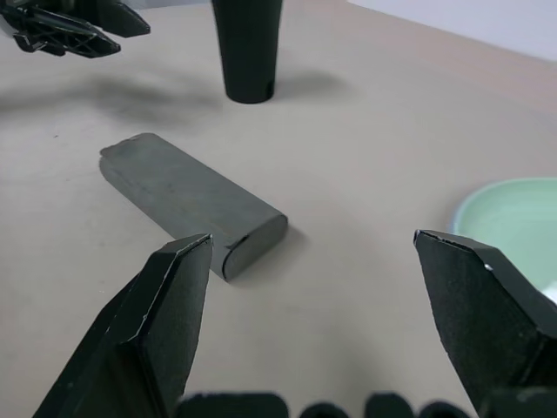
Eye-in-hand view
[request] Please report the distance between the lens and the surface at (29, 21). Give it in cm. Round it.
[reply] 26 cm
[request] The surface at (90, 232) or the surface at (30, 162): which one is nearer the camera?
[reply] The surface at (90, 232)
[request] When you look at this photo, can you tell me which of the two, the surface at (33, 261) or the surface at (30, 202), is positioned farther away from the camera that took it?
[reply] The surface at (30, 202)
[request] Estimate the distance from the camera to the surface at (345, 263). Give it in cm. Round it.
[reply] 21 cm
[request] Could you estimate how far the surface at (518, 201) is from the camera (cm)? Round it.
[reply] 23 cm
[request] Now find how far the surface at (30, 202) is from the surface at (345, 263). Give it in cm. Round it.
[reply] 22 cm
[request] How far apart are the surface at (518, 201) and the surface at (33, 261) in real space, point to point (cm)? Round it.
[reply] 31 cm
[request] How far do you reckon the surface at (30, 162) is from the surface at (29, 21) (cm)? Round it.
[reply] 11 cm
